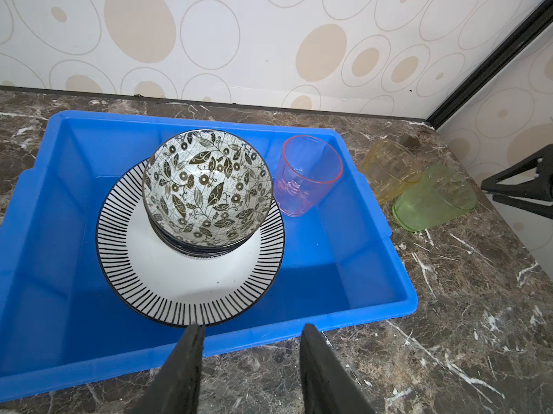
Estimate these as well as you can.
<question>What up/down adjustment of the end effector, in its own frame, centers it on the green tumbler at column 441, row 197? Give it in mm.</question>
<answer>53 millimetres down</answer>
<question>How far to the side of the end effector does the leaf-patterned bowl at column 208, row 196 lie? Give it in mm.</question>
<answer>44 millimetres to the left</answer>
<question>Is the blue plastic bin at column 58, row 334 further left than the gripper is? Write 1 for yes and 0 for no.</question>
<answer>1</answer>
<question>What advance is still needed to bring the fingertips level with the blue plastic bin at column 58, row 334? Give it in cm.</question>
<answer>8.9 centimetres</answer>
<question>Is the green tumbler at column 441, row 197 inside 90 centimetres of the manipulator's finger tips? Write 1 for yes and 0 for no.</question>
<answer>1</answer>
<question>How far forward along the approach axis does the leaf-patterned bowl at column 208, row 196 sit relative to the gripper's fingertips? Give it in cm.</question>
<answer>17.8 centimetres</answer>
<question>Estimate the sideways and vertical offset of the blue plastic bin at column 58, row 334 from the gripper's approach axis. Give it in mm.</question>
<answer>182 millimetres to the left, then 113 millimetres down</answer>
